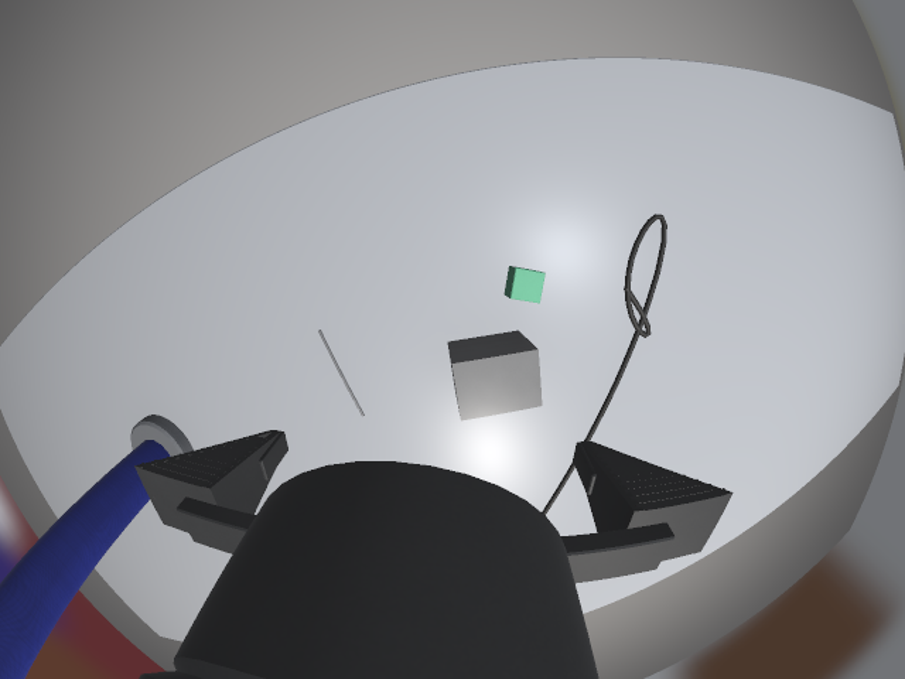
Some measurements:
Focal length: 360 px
**hmm, the block at (525, 285)... left of my hand or right?**
right

**Which one's closer to my fingers, the driver bit or the block at (495, 374)?**
block

**how much do we shift the wrist sideways to center the fingers on the surface at (659, 60)
Use metres. Roughly is fine.**
0.21 right

**Looking at the image, does the surface at (378, 286) sit to the right of the end effector? (Y/N)**
N

**State the gripper-frame displacement from the fingertips to the surface at (200, 211). Use metres. Roughly is fine.**
0.22 left, 0.10 up and 0.17 forward

**How far away along the pointing direction is the block at (525, 285) from the gripper fingertips? Use metres. Roughly is fine.**
0.17

**If the end effector travels 0.1 metres straight along where it's pointed, does it stop short of the surface at (659, 60)? (Y/N)**
Y

